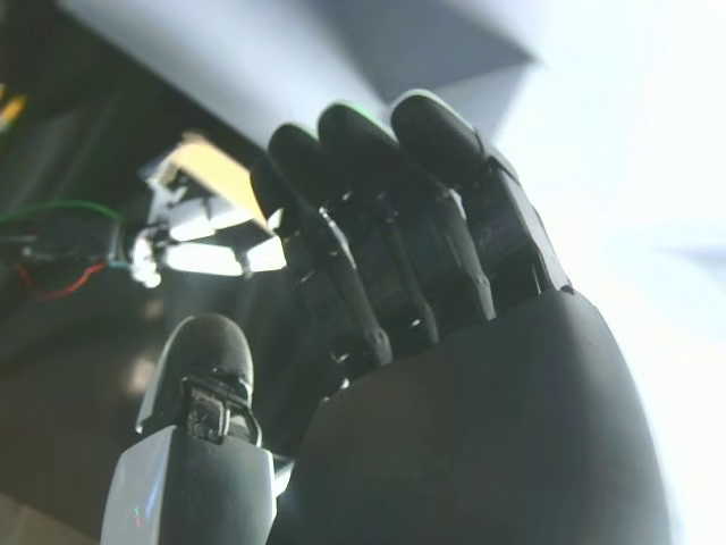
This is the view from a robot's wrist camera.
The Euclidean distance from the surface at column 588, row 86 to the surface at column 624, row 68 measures 26 millimeters.
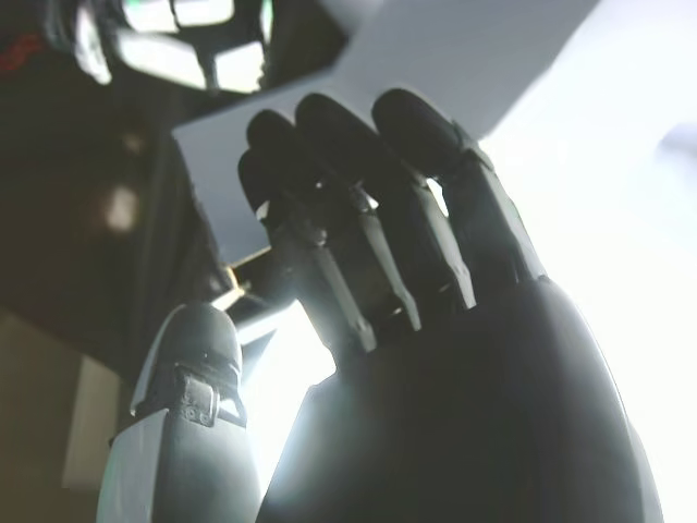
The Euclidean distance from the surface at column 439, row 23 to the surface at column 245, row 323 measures 499 millimeters.
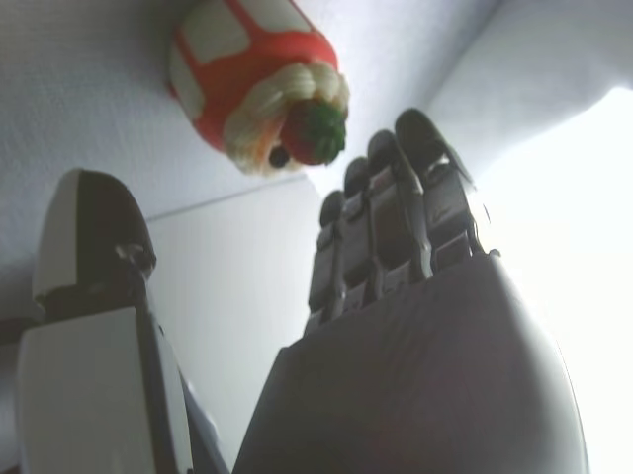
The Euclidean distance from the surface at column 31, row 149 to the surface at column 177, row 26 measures 77 millimeters.
